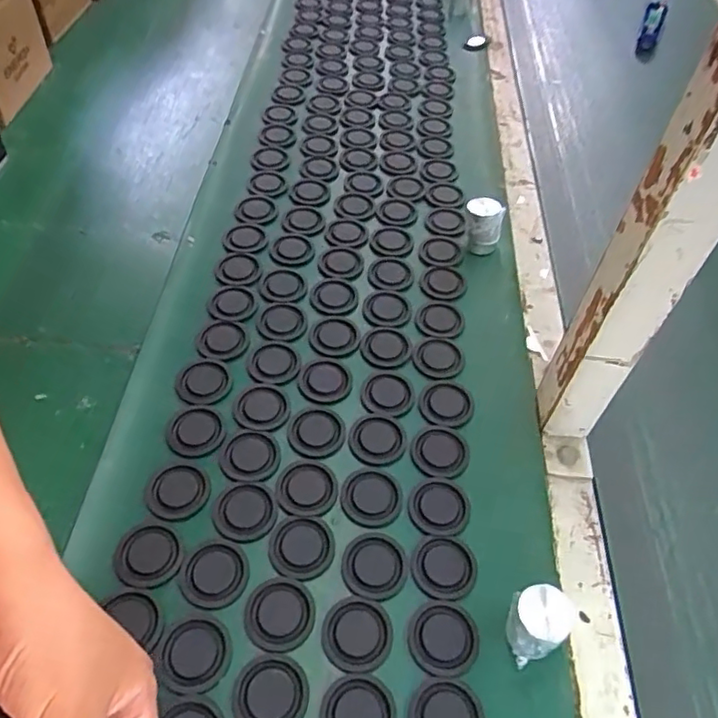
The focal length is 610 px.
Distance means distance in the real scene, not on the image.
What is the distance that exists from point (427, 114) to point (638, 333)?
50.5cm

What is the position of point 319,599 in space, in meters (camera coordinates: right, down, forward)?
(-0.027, 0.164, 0.416)

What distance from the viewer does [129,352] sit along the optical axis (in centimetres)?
146.9

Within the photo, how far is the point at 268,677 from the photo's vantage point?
384mm

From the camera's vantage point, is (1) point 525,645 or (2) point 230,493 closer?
(1) point 525,645

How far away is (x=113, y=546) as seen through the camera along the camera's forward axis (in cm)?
42.6

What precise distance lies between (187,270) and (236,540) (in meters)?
0.288

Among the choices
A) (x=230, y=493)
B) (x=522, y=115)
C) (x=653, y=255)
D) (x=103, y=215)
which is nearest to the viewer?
(x=653, y=255)

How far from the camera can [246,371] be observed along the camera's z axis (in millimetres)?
532

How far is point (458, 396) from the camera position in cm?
52.4

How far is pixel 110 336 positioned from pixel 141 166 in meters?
0.693

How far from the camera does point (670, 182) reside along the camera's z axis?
326 mm

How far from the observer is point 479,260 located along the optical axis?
2.087ft

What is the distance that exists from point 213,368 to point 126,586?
19.1 centimetres

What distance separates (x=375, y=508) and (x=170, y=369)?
214mm

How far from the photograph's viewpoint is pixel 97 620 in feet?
0.981

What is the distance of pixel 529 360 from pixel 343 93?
48.8cm

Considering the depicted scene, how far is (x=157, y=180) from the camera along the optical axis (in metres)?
1.887

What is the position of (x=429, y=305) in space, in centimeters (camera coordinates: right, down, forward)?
(6.9, -5.2, 59.4)

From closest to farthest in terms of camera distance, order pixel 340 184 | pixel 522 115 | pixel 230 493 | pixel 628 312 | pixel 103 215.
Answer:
1. pixel 628 312
2. pixel 230 493
3. pixel 340 184
4. pixel 522 115
5. pixel 103 215

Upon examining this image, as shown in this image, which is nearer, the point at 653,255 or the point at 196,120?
the point at 653,255

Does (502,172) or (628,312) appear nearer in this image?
(628,312)

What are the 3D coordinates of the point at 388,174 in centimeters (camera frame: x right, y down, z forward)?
(3.5, -21.8, 72.0)
